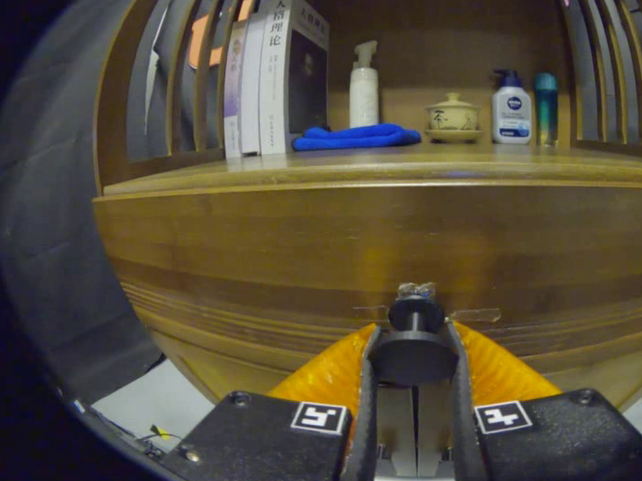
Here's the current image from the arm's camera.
In this image, the depth of the spot at <594, 108> is roughly 9.0 inches.
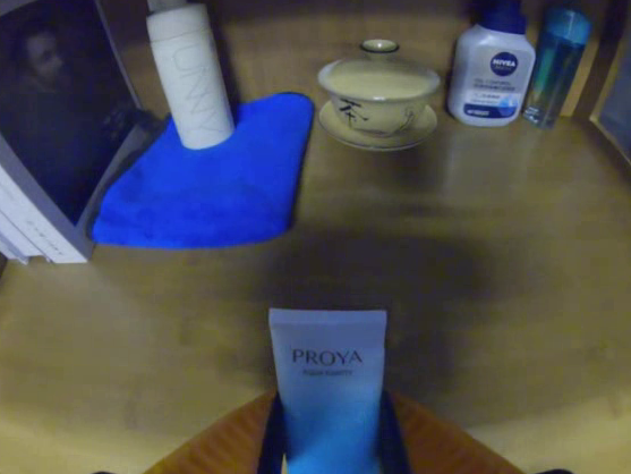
In this image, the depth of the saucer near <381, 142> is roughly 9.2 inches.
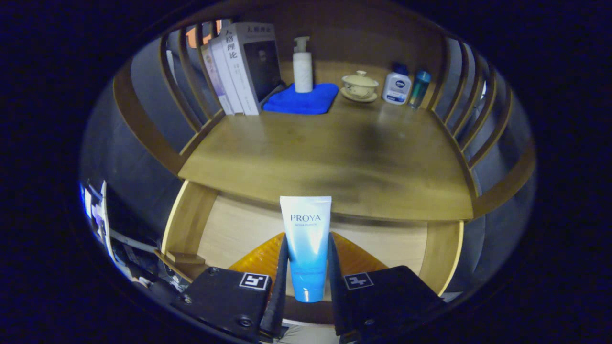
In this image, the depth of the open drawer near <238, 229> is roughly 10.8 inches.
